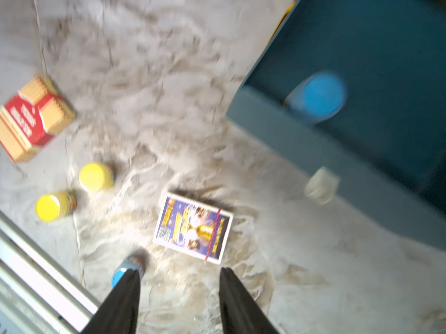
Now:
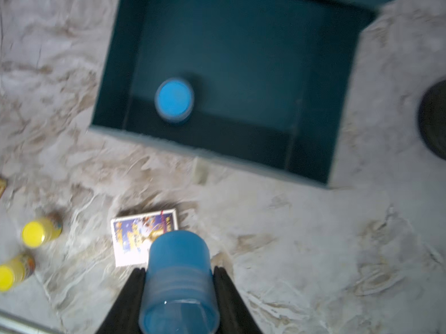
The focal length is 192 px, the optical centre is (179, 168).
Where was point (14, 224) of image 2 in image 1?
[69, 159]
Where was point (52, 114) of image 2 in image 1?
[142, 65]
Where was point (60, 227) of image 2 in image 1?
[113, 180]
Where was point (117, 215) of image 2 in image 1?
[173, 191]
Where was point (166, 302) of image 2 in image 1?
moved
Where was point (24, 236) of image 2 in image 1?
[80, 175]
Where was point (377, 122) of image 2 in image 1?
out of view
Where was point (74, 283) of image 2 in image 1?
[108, 241]
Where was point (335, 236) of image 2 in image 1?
[393, 307]
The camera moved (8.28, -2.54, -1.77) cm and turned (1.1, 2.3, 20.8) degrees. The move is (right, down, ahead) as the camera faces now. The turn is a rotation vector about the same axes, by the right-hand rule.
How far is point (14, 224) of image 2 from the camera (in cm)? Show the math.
Match in image 1: (69, 159)
Lens distortion: small
Corrected for the turn = (69, 159) rotated by (-1.1, -2.3, -20.8) degrees = (63, 204)
Shift in x = 63 - 14 = 49 px
Pixels from centre = 63 - 179 = -116 px
Depth = (focal length * move right - pixels from centre * move ahead) / shift = (192 * 8.28 - (-116) * (-1.77)) / 49 = (1589.76 - 205.32) / 49 = 1384.44 / 49 = 28.3 cm
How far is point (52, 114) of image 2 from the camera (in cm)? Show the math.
Match in image 1: (142, 65)
Lens distortion: small, but non-square pixels can throw off triangulation
Depth: about 28.4 cm
